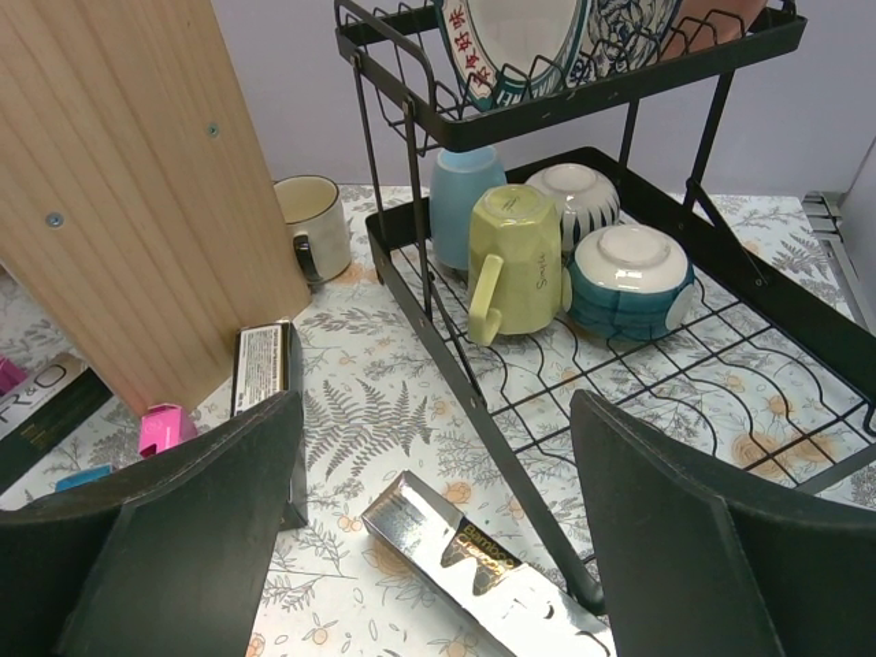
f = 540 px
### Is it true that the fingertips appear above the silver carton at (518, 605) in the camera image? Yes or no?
Yes

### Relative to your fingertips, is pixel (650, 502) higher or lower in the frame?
Lower

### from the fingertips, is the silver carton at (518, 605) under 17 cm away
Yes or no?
No

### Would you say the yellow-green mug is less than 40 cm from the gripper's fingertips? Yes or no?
Yes

